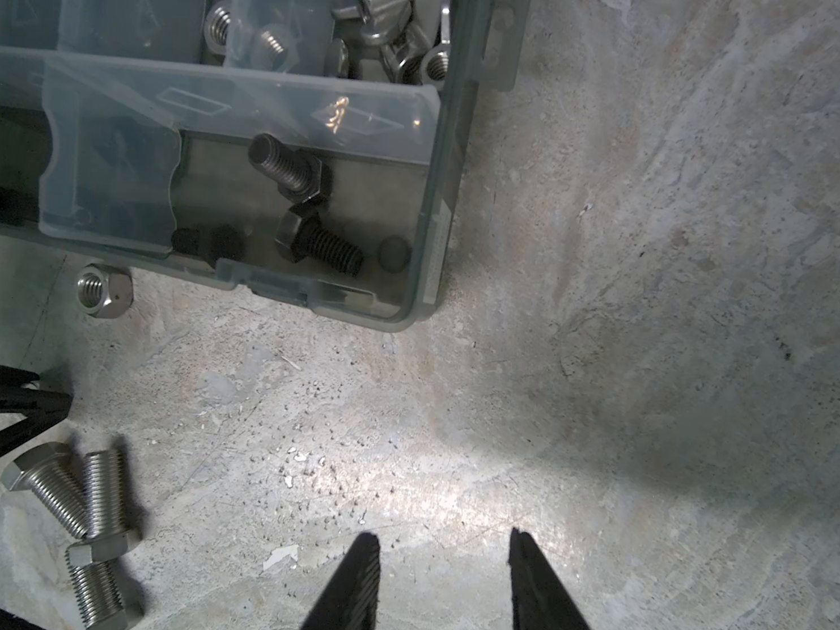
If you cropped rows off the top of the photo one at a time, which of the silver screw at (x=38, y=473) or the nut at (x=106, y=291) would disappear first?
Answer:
the nut
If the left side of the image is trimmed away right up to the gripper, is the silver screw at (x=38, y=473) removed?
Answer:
yes
